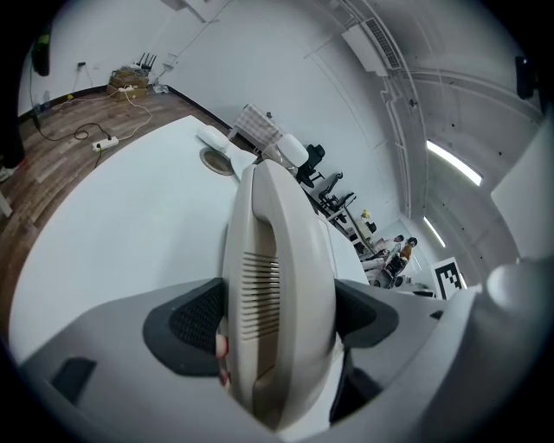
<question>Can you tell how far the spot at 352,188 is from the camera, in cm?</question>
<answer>Around 349.6 centimetres.</answer>
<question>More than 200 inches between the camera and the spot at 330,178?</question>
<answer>no</answer>
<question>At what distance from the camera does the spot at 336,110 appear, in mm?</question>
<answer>That's 2076 millimetres.</answer>
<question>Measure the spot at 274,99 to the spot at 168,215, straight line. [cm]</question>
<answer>About 287.2 centimetres, straight-line.</answer>
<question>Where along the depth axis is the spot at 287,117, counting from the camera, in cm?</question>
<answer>Maybe 218.3 centimetres.</answer>
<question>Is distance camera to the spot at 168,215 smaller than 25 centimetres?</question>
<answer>yes</answer>
